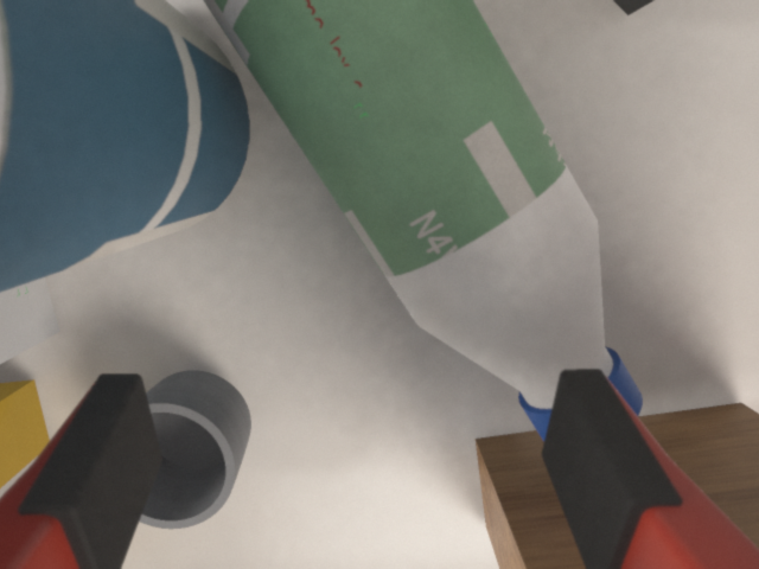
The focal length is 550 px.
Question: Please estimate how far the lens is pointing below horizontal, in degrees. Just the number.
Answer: 78

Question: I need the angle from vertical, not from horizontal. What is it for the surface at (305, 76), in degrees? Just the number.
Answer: 54

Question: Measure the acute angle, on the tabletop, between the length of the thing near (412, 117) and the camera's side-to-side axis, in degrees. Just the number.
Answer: 57

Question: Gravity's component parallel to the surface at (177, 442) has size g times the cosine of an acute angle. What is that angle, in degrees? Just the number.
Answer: 90

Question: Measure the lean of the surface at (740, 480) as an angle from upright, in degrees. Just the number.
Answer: 0

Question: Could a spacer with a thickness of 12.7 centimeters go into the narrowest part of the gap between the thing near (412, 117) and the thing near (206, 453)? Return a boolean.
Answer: false

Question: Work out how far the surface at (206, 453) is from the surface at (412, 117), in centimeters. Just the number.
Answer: 13.4

